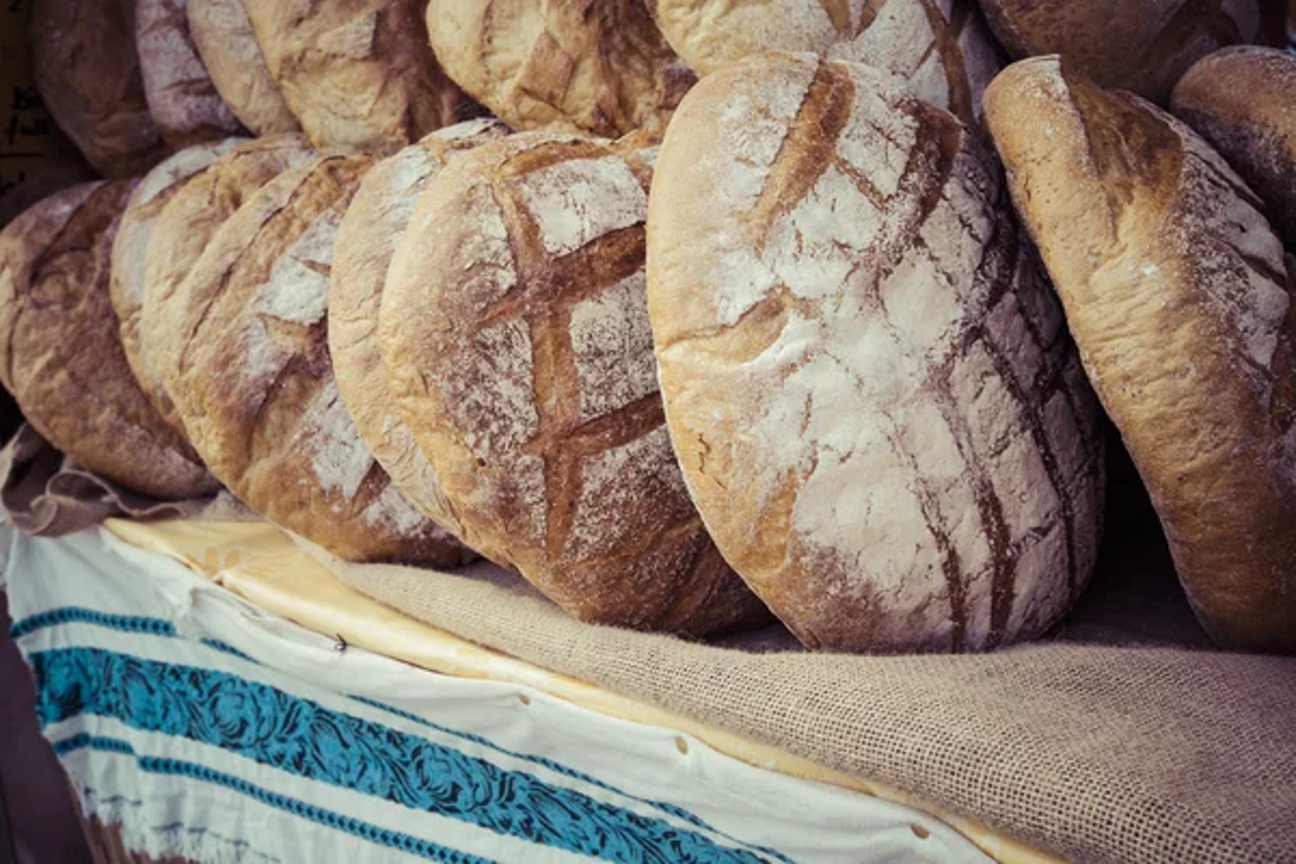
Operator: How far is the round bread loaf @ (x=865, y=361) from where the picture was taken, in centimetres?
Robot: 86.3 centimetres.
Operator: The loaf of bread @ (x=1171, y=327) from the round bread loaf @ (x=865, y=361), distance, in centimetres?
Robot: 14.9 centimetres.
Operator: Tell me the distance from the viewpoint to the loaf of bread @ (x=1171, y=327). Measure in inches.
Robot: 32.6 inches.
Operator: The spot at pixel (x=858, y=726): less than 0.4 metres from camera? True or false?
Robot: False.
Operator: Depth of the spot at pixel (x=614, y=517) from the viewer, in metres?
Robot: 0.953 metres.
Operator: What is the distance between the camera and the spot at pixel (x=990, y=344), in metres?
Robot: 0.905 metres.
